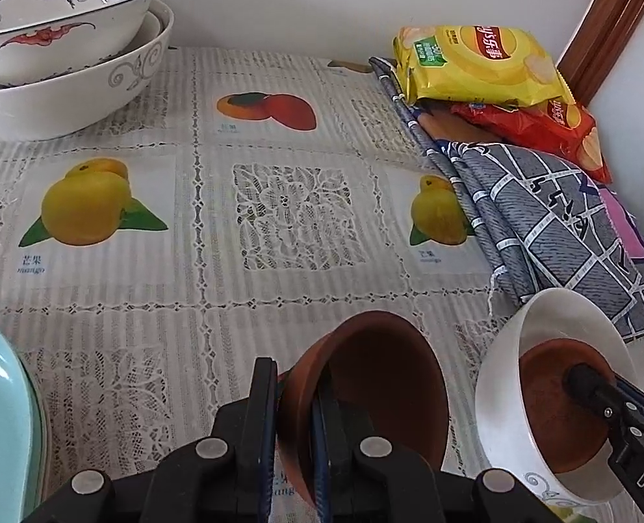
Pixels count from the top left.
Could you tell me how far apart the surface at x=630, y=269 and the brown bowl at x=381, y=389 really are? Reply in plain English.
Straight line: 0.337 meters.
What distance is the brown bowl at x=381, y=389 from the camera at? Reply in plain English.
0.128 meters from the camera.
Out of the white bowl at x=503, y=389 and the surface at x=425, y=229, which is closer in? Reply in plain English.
Should be the white bowl at x=503, y=389.
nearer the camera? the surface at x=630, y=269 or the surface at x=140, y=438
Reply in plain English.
The surface at x=140, y=438 is closest.
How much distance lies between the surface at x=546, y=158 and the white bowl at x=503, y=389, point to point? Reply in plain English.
Looks like 0.255 meters.
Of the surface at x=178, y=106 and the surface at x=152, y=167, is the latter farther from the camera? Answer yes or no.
No.
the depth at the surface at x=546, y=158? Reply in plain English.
Looks like 0.322 meters.
